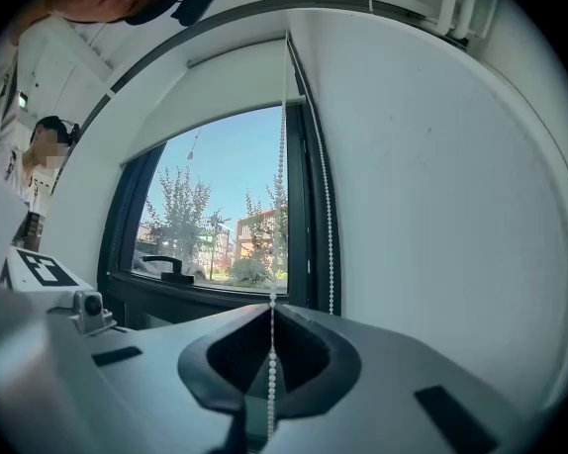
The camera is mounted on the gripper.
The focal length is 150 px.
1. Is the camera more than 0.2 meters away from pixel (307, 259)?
yes
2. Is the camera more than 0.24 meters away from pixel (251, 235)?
yes
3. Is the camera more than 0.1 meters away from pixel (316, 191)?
yes
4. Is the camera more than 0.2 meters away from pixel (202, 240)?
yes
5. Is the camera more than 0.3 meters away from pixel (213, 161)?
yes
